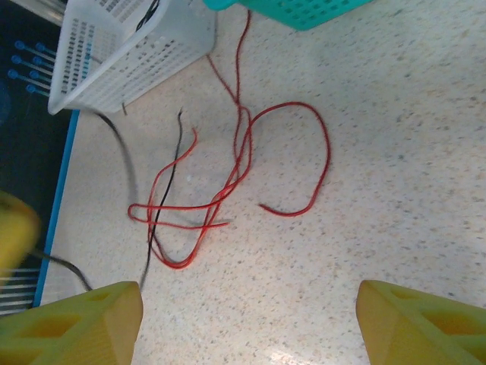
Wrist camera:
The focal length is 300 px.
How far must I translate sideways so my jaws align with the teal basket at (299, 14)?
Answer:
Right by 4.9 cm
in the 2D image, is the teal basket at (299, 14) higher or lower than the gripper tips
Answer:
Higher
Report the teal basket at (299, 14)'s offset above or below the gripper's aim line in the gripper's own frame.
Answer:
Up by 9.3 cm
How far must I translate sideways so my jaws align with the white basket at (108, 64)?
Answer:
Left by 17.2 cm
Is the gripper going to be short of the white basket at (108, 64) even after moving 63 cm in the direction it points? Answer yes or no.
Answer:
No
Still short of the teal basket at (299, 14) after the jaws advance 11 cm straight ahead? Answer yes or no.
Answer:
Yes
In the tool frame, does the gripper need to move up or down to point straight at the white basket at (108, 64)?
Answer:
Up
